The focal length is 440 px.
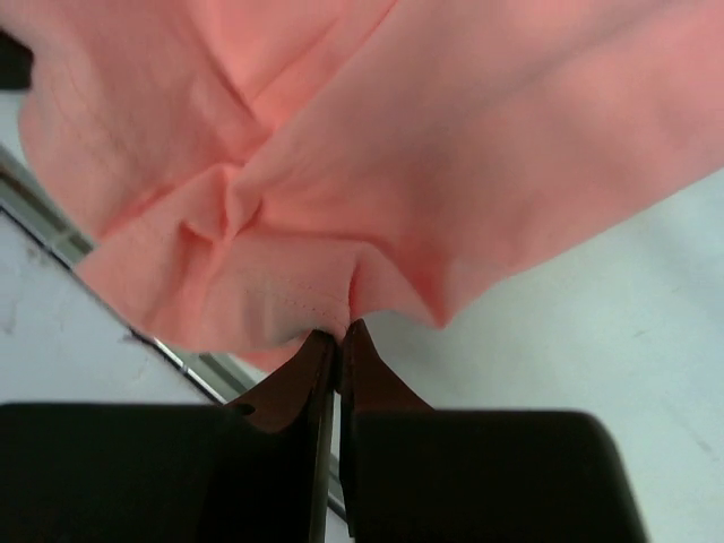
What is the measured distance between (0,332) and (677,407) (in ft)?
1.211

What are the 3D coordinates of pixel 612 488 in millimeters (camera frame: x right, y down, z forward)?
(17, 15, 30)

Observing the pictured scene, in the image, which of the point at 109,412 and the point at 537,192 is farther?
the point at 537,192

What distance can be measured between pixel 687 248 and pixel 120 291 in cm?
18.0

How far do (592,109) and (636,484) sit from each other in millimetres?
167

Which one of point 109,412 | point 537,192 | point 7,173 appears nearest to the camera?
point 109,412

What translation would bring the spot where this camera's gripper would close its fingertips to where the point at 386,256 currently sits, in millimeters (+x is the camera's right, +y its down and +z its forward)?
(15, -25, 13)

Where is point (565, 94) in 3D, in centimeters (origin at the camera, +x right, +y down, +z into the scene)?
(6.1, -5.5, 13.2)

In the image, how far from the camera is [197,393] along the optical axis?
0.250 metres

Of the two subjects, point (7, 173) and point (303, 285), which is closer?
point (303, 285)

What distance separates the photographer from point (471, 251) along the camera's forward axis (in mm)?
160

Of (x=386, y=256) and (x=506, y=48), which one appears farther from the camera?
(x=386, y=256)

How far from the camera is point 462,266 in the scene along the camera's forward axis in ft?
0.532

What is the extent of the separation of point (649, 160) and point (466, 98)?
0.059 m

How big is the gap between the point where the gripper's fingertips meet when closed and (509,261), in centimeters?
6.4

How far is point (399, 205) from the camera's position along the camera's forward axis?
158 millimetres

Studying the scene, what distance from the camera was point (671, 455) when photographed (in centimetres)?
18.4

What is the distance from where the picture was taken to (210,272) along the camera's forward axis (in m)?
0.143

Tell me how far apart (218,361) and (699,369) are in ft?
0.711

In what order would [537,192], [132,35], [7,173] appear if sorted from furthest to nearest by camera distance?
[7,173] → [537,192] → [132,35]

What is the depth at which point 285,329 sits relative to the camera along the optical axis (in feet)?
0.440

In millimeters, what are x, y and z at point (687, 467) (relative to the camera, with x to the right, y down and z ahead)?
(137, 80, 185)

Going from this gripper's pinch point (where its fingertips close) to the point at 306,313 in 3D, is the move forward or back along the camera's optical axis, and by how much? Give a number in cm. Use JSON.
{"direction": "back", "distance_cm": 1.8}

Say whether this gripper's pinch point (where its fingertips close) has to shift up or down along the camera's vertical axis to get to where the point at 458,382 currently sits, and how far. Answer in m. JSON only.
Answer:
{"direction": "down", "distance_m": 0.030}

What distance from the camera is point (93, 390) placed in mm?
279

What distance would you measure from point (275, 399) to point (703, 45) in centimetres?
14.1

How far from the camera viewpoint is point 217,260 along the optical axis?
14.4 centimetres
